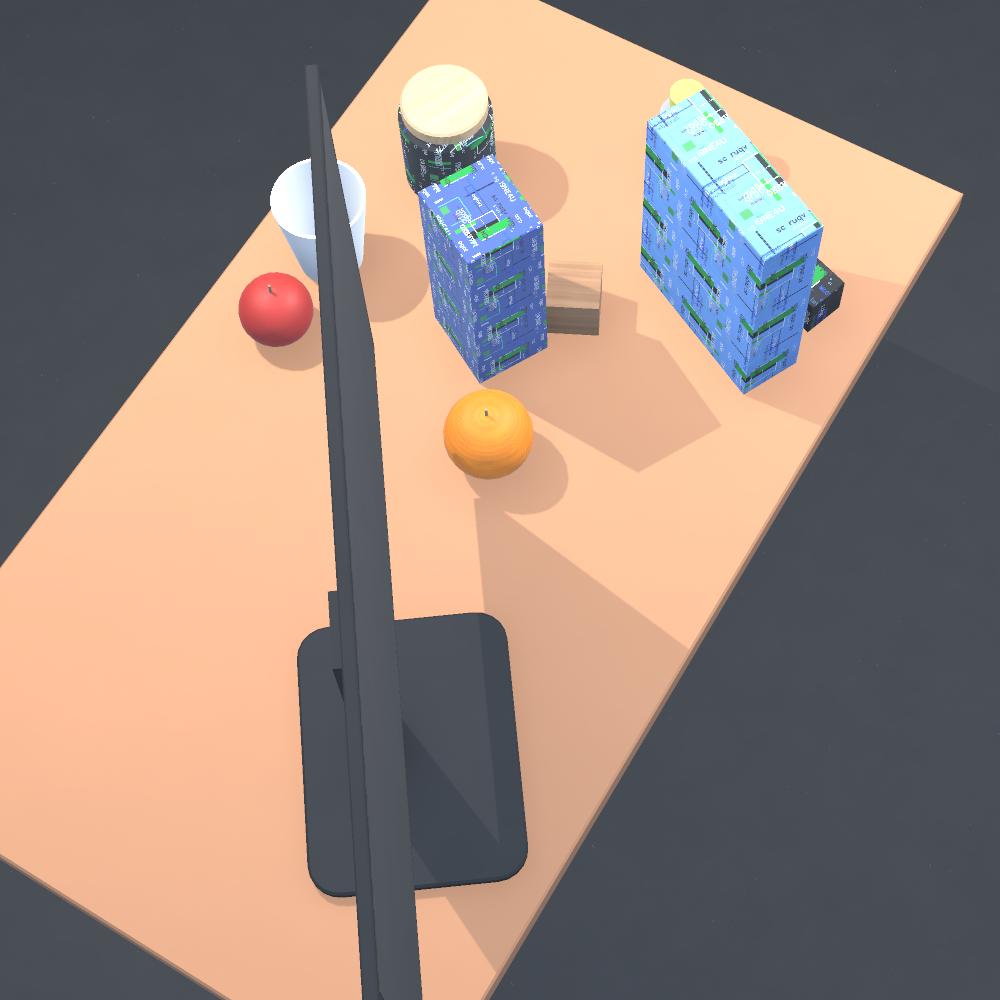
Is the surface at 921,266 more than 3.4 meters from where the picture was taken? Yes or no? no
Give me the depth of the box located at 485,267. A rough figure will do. Approximately 1.5 meters.
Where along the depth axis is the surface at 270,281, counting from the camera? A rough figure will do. The surface at 270,281 sits about 1.7 meters away.
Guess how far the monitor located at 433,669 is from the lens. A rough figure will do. About 1.6 meters from the camera.
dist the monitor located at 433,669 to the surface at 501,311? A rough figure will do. Looks like 0.3 meters.
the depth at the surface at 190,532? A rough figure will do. It's 1.6 meters away.
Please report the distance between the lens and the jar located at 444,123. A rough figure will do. The jar located at 444,123 sits about 1.7 meters away.
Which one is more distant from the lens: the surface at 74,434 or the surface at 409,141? Looks like the surface at 74,434.
